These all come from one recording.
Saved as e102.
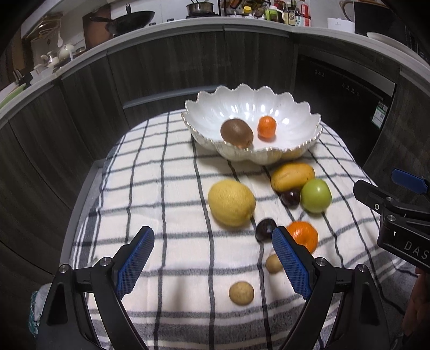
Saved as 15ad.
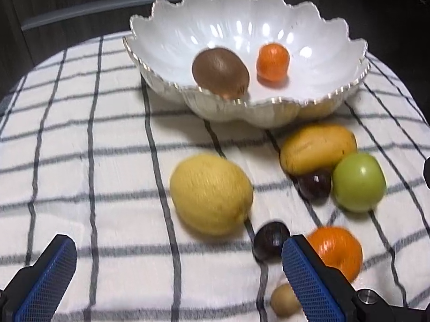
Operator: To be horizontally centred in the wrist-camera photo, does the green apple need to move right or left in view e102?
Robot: Left
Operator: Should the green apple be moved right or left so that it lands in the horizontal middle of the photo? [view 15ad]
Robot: Left
